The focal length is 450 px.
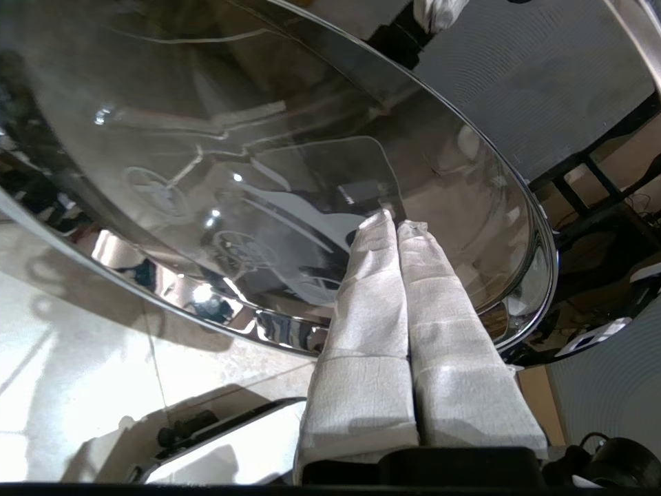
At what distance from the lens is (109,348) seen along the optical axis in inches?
32.11

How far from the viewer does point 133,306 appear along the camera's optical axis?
852 mm

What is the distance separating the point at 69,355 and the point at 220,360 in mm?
262

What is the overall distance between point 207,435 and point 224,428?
0.080 ft

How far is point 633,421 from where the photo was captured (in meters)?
0.97

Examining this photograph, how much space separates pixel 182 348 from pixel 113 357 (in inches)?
4.74

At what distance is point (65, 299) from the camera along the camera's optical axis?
800 mm

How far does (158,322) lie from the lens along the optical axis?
2.853 feet

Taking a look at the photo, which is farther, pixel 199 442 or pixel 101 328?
pixel 101 328

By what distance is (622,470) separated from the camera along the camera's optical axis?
48.1cm

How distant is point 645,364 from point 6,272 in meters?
1.24

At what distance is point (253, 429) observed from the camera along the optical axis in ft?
2.22

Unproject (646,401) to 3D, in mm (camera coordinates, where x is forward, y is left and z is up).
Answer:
(943, -693, -337)

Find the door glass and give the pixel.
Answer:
[257, 151]

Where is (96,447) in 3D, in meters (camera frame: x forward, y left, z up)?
(0.765, 0.391, -0.333)

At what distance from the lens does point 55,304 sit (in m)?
0.79
